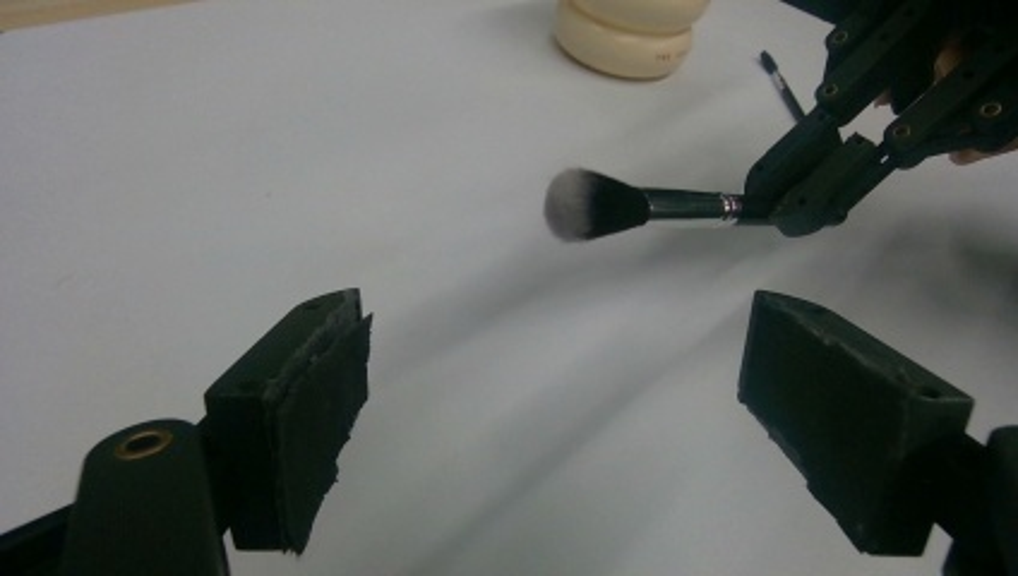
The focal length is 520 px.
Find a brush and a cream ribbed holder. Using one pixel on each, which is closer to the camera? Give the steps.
Brush: at (596, 207), depth ≈ 16.1 cm
Cream ribbed holder: at (627, 37), depth ≈ 34.3 cm
Compare the depths: 16.1 < 34.3
Closer to the camera: brush
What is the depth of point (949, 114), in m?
0.168
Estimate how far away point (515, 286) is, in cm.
23.1
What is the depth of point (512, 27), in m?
0.389
